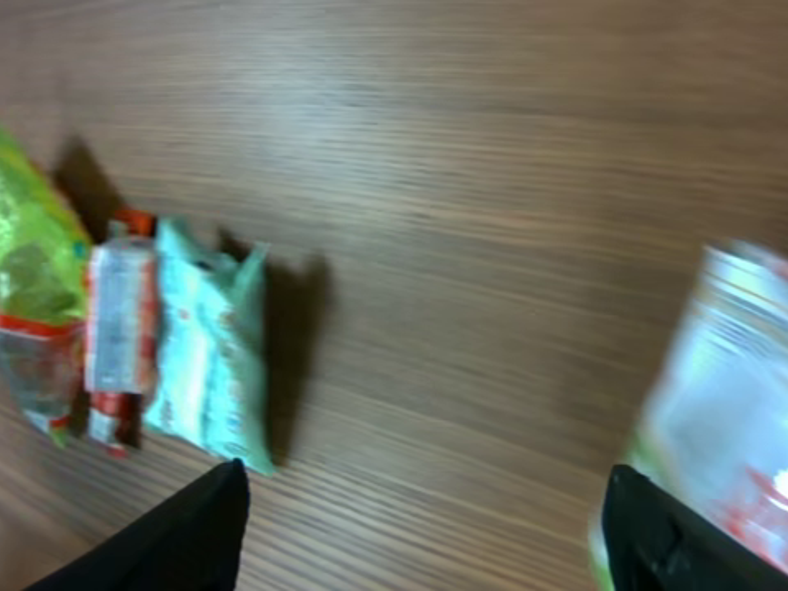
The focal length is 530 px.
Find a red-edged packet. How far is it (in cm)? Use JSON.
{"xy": [122, 270], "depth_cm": 25.5}
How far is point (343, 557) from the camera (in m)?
0.27
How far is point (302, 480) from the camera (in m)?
0.28
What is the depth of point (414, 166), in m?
0.23
